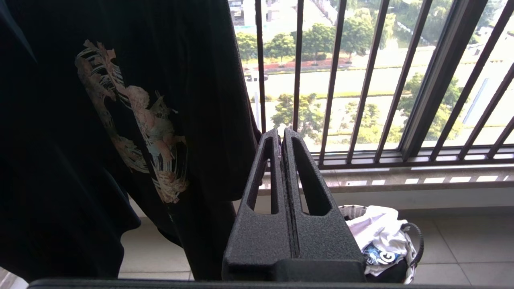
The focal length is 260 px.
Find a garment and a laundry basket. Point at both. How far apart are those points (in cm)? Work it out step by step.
Garment: pixel (375, 228), depth ≈ 91.5 cm
Laundry basket: pixel (352, 211), depth ≈ 100.9 cm
Difference in the image plane ≈ 6.1 cm
Depth difference = 100.9 − 91.5 = 9.4 cm
Distance = √(difference in the image plane² + depth difference²) = √(6.1² + 9.4²) = 11.2 cm
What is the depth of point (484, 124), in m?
1.045
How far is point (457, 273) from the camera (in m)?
1.114
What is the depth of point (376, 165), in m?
1.177
